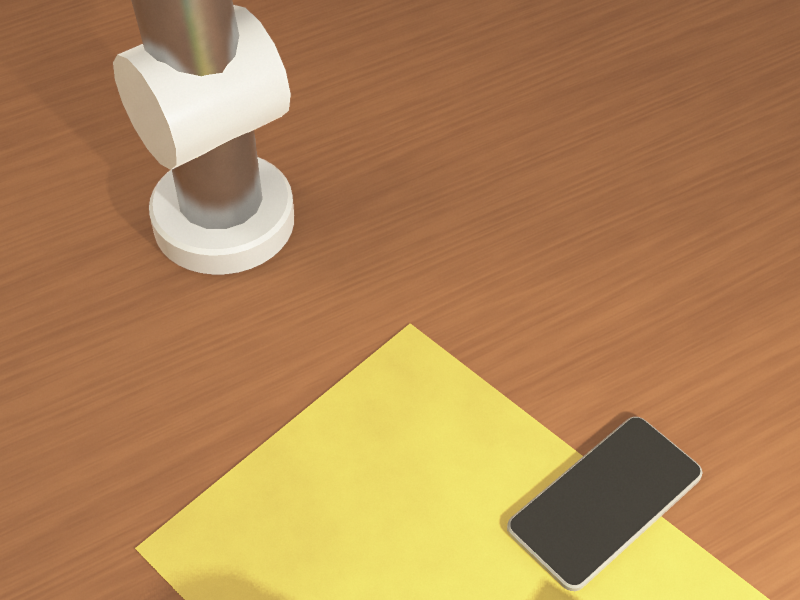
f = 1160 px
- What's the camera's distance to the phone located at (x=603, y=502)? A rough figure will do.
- 923 millimeters
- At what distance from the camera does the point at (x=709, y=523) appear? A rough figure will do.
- 923 millimeters
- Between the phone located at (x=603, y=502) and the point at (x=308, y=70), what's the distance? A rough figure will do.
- 595 millimeters
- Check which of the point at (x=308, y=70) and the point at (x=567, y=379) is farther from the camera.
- the point at (x=308, y=70)
